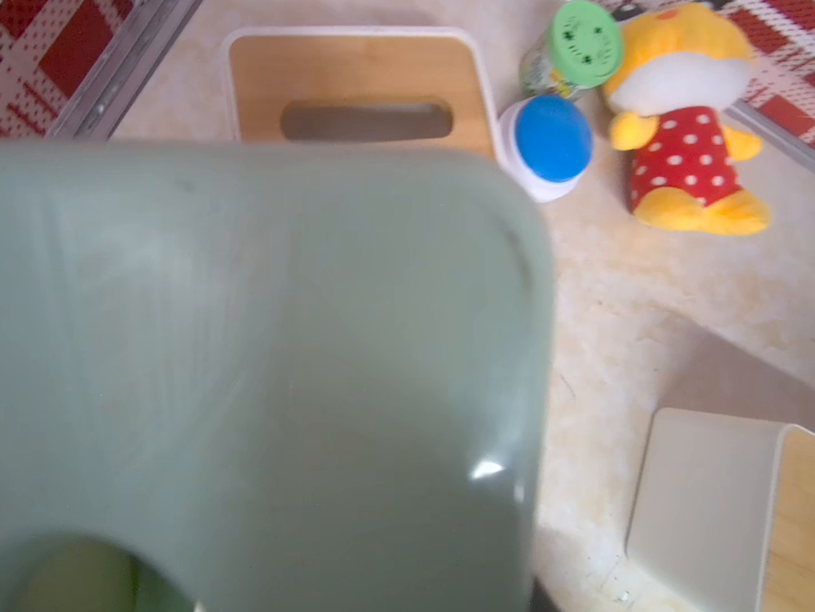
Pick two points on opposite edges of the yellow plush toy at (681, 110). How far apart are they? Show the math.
Actual size ~ 17.4 cm
Edge pixels: (670, 9), (695, 230)
Size in the image = sqrt((695 - 670)**2 + (230 - 9)**2) = 222 px
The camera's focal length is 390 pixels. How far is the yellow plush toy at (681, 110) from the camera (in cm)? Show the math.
Depth = focal length * actual size / size in the image = 390 * 17.4 / 222 = 30.6 cm
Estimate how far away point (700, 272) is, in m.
0.38
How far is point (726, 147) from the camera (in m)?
0.33
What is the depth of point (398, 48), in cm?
27.3
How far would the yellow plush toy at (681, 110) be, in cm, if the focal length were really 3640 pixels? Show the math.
Depth = focal length * actual size / size in the image = 3640 * 17.4 / 222 = 285.3 cm
